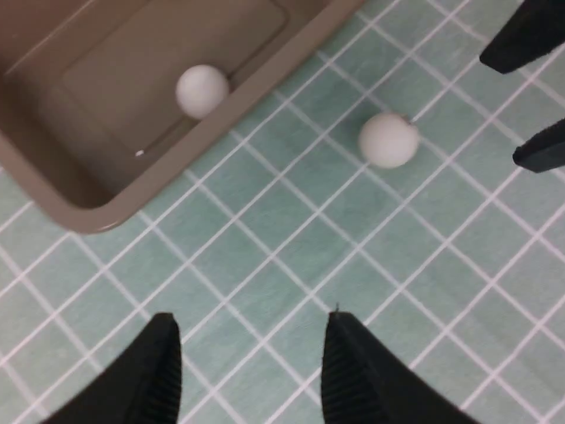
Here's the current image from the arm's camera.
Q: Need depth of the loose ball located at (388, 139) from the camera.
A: roughly 355 millimeters
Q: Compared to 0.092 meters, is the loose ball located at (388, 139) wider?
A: no
